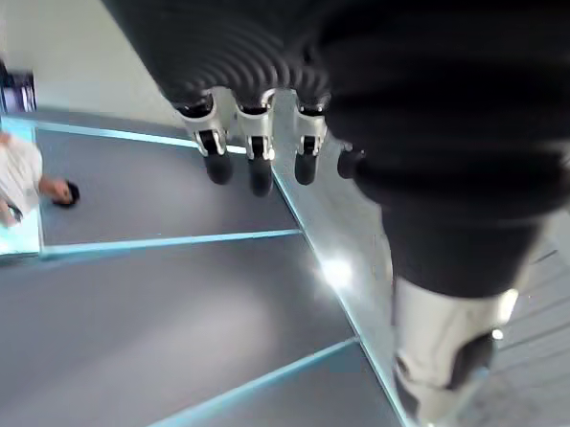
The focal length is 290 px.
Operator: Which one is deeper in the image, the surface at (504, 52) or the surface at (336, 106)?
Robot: The surface at (336, 106)
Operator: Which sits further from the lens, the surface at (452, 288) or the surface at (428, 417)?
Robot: The surface at (428, 417)
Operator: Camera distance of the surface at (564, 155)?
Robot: 2in
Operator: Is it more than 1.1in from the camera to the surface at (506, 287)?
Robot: Yes
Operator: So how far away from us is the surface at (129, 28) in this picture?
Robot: 3in
